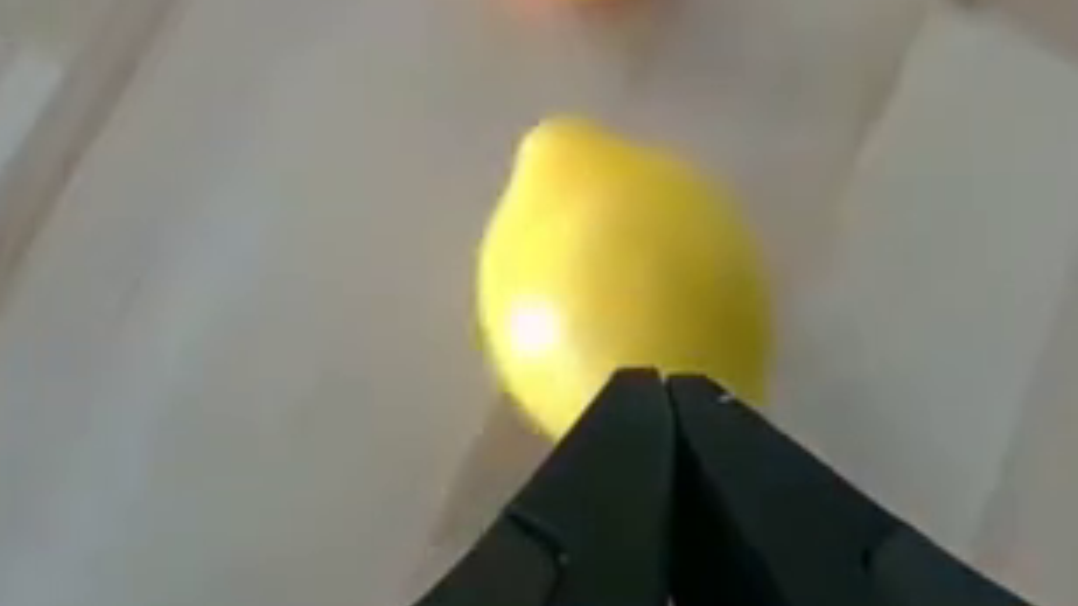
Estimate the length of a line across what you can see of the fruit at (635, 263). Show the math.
Physical span: about 4.2 cm
Endpoints: (478, 291), (754, 243)
Apparent span = sqrt((754 - 478)^2 + (291 - 243)^2) = 280 px
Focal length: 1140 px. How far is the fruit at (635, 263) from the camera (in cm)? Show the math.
Distance from the camera = focal length * physical span / apparent span = 1140 * 4.2 / 280 = 17.1 cm
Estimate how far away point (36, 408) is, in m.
0.19
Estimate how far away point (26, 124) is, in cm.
19.7
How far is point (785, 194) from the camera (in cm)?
20.6
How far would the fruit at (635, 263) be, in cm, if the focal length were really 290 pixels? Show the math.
Distance from the camera = focal length * physical span / apparent span = 290 * 4.2 / 280 = 4.3 cm
